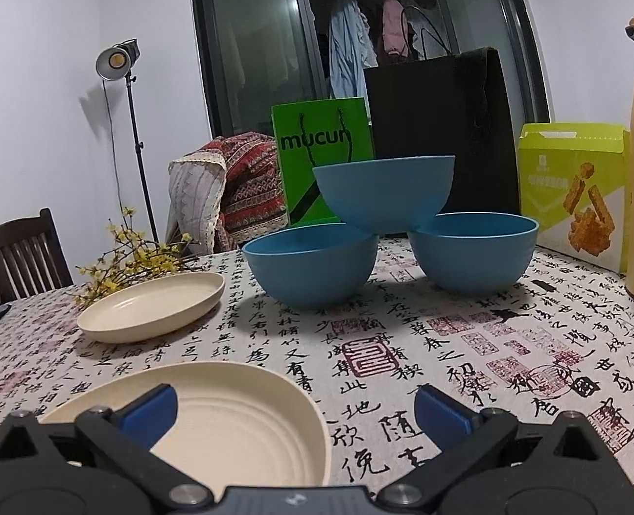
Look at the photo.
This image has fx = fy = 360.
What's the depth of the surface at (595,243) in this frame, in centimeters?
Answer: Maybe 40.1 centimeters.
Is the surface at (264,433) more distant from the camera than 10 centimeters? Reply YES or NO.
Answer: YES
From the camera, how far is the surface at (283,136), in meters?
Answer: I'd estimate 0.646 meters.
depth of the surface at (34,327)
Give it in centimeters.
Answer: Approximately 48.0 centimeters.
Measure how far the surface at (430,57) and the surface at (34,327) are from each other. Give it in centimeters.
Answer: I get 326.6 centimeters.
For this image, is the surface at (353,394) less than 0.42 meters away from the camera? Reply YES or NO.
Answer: YES
